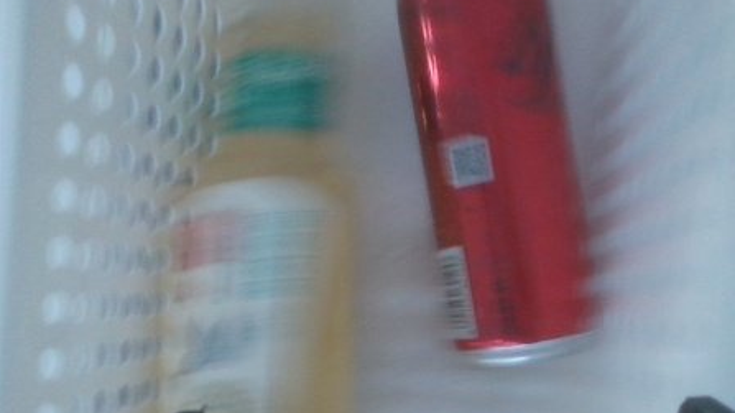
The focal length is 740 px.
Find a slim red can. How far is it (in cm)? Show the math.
Position in the image: (476, 22)
Opposite edges: (426, 174), (570, 151)
Size in the image = √((570 − 426)² + (174 − 151)²) = 146 px
Real size ≈ 4.9 cm
Distance from the camera = focal length × real size ÷ size in the image = 740 × 4.9 ÷ 146 = 24.8 cm
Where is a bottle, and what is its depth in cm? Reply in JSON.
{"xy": [260, 321], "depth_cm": 21.7}
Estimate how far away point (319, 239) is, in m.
0.229
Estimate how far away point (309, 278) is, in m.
0.226
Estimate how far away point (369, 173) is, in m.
0.288
